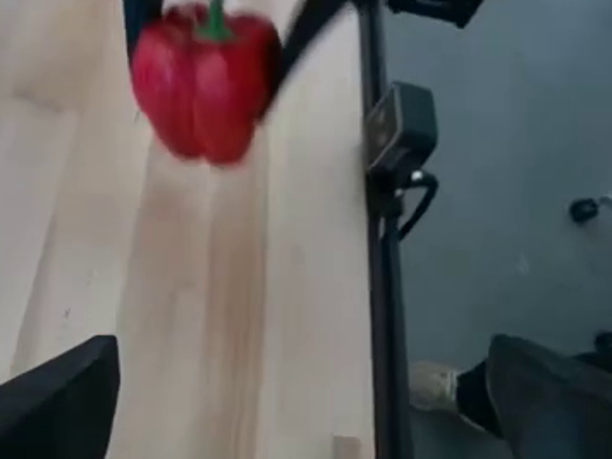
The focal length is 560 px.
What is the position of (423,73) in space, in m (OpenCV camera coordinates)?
(0.342, -0.459, 1.708)

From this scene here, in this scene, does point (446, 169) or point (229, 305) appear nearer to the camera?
point (229, 305)

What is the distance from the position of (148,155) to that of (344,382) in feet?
0.589

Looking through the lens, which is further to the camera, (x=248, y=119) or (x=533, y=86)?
(x=533, y=86)

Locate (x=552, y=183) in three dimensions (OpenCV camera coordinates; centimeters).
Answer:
(68.8, -12.7, 163.9)

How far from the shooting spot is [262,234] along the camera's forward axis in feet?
1.103

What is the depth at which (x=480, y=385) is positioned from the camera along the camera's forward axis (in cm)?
107.0

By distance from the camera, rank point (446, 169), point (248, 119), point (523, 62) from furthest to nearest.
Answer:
1. point (523, 62)
2. point (446, 169)
3. point (248, 119)

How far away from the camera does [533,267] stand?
147.0 centimetres

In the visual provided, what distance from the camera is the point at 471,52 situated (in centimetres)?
182.0

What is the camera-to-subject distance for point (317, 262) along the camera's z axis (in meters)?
0.337

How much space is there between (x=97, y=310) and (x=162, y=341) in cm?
3.8

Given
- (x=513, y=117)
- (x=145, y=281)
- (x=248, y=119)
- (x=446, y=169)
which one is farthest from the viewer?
(x=513, y=117)

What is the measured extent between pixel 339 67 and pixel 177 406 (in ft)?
0.906

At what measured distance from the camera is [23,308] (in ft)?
0.897

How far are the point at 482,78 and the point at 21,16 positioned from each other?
5.287ft

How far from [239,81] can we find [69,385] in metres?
0.193

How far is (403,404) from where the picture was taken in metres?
0.308

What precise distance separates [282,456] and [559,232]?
1453 mm

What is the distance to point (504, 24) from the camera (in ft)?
6.368

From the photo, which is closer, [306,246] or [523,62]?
[306,246]

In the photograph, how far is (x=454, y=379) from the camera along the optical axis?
3.800 ft

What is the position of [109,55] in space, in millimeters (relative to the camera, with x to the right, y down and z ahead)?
(-133, -117, 372)
